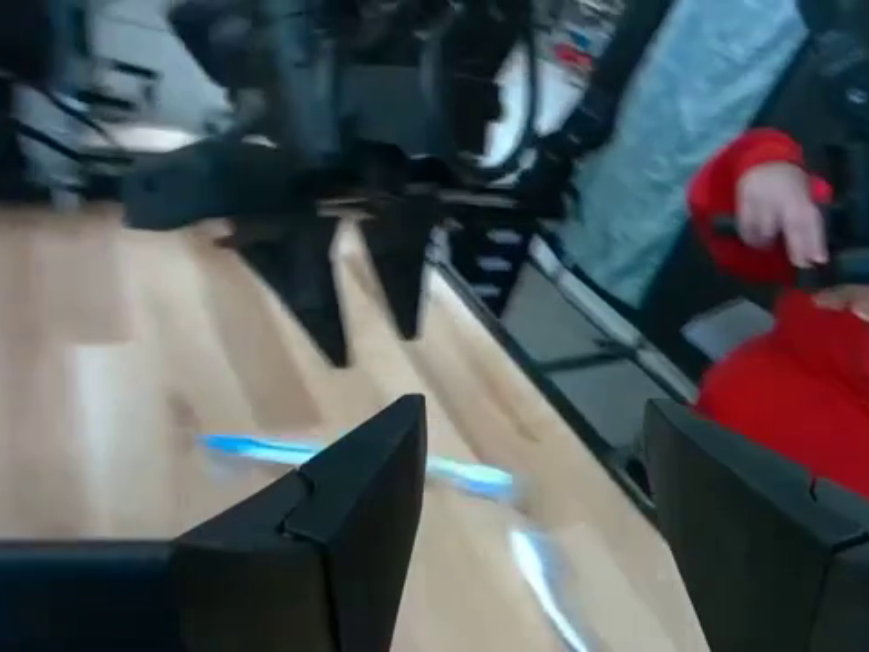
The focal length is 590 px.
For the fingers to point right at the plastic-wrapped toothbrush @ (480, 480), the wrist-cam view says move down.
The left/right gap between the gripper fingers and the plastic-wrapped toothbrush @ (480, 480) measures 1.5 centimeters left.
